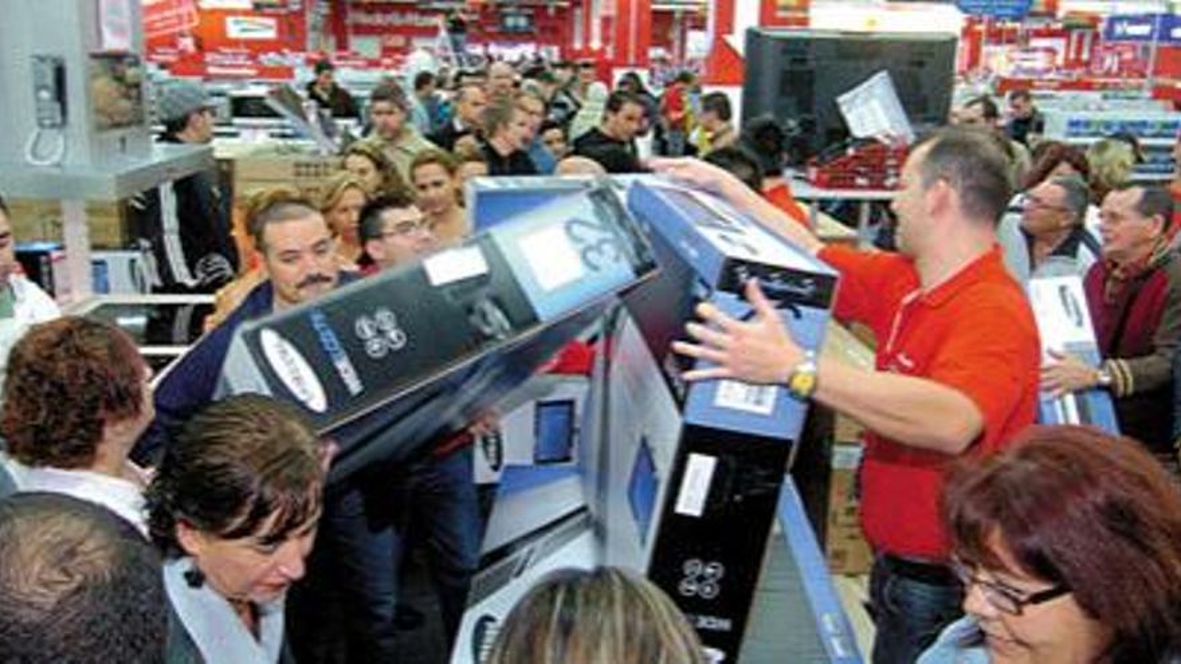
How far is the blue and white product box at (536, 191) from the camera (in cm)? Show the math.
Edge pixels: (469, 228), (609, 178)
Real span parallel to the image plane ~ 32.4 cm
Span in pixels = sqrt((609 - 469)**2 + (228 - 178)**2) = 149 px
Focal length ~ 1140 px
Distance from the camera = focal length * real span / span in pixels = 1140 * 32.4 / 149 = 247.9 cm
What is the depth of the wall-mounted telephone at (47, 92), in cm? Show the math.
Edge pixels: (48, 54), (52, 129)
Real span parallel to the image plane ~ 23.7 cm
Span in pixels = sqrt((52 - 48)**2 + (129 - 54)**2) = 75 px
Distance from the camera = focal length * real span / span in pixels = 1140 * 23.7 / 75 = 360.2 cm
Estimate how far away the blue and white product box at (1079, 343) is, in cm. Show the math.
Edge pixels: (1064, 276), (1079, 424)
Real span parallel to the image plane ~ 37.2 cm
Span in pixels = sqrt((1079 - 1064)**2 + (424 - 276)**2) = 149 px
Distance from the camera = focal length * real span / span in pixels = 1140 * 37.2 / 149 = 284.6 cm
